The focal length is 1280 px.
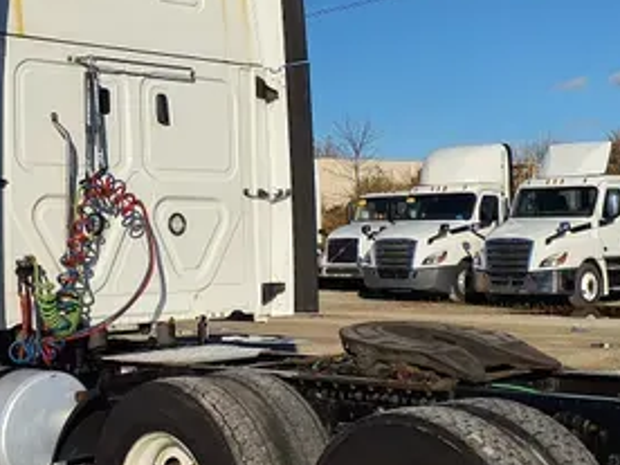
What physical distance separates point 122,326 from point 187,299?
0.52 m

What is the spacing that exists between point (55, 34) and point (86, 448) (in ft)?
8.06

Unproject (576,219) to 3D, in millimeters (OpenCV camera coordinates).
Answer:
(5529, -300, 27403)

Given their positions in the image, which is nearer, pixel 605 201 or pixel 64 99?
pixel 64 99

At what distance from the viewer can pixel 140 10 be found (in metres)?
7.91

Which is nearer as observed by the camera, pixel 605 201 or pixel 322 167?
pixel 605 201

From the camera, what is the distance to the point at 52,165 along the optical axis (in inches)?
289

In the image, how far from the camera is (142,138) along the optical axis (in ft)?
25.9

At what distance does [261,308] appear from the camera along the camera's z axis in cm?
859

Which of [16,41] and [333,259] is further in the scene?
[333,259]

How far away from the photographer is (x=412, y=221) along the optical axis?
97.7 feet

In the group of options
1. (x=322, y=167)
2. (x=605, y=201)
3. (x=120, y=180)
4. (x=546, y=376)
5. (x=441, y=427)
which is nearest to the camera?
(x=441, y=427)

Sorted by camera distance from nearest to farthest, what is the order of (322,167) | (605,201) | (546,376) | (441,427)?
1. (441,427)
2. (546,376)
3. (605,201)
4. (322,167)

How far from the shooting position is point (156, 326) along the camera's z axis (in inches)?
314

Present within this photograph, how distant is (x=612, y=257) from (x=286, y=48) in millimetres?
20906

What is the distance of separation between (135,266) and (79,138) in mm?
857

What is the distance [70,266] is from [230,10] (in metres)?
2.20

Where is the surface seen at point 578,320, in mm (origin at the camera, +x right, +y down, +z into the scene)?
(4875, 1585, 24061)

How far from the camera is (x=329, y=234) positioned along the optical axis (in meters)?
33.9

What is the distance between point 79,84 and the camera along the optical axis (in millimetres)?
7514

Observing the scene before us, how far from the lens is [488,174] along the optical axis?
98.4ft

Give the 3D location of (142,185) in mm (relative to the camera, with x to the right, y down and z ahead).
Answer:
(-1033, -291, 7835)

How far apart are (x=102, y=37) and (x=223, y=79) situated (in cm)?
101
